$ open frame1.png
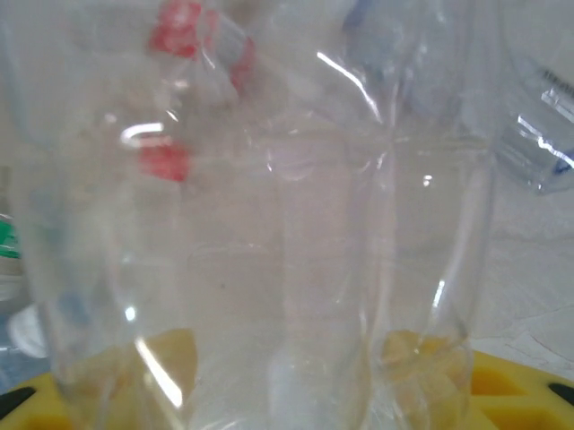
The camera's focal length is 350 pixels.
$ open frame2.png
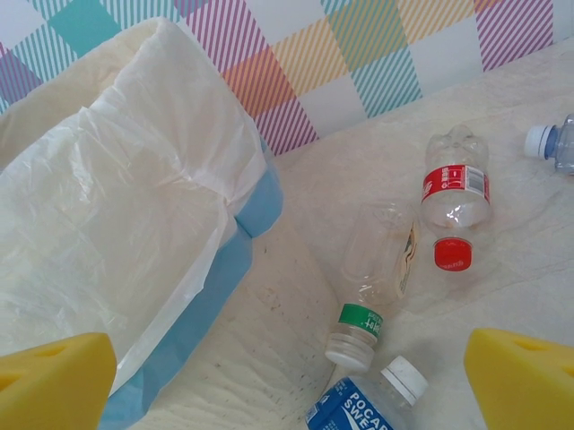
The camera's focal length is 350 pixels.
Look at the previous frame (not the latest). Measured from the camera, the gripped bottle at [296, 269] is 23 centimetres away.
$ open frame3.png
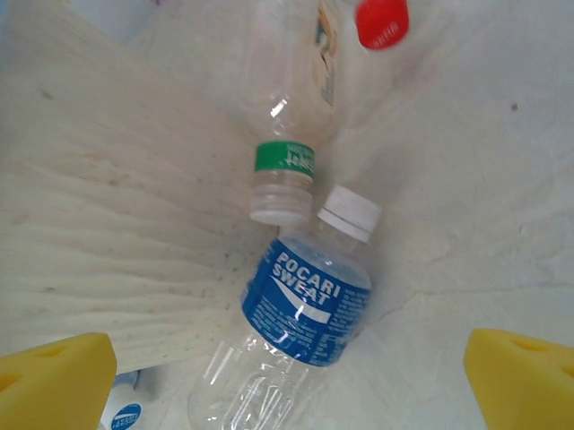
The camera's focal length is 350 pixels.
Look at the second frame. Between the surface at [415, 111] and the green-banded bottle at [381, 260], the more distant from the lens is the surface at [415, 111].
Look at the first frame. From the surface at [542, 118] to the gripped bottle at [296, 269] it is 18 centimetres.
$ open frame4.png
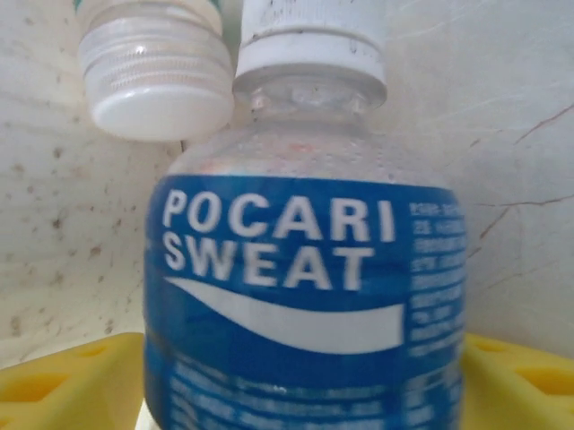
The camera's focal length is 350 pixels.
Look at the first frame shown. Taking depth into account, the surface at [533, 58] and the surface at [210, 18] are 22 centimetres apart.
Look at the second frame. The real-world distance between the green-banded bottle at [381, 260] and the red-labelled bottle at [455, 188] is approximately 10 centimetres.
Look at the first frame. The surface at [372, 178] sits 24 centimetres from the camera.
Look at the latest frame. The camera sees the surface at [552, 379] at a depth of 7 centimetres.
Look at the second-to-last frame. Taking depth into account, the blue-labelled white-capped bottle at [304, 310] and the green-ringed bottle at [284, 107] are 13 centimetres apart.
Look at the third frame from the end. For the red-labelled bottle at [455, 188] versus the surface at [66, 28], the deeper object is the surface at [66, 28].
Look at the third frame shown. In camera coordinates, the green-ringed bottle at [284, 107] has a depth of 23 centimetres.
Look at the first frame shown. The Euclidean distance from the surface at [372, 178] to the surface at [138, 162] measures 16 centimetres.
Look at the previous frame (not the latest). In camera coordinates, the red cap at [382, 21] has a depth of 20 centimetres.
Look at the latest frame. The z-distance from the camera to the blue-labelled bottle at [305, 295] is 5 centimetres.
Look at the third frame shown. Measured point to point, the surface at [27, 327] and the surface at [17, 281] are 2 centimetres apart.
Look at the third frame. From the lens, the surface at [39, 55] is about 14 centimetres away.
